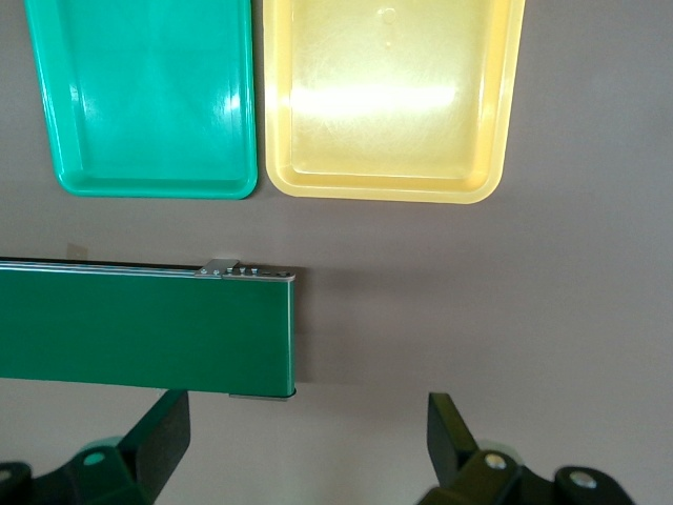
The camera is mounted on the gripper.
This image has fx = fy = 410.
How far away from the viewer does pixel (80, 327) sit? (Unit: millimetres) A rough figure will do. 493 mm.
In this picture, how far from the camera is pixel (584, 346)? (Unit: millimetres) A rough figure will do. 520 mm.
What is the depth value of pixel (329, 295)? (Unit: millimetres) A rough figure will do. 530 mm.
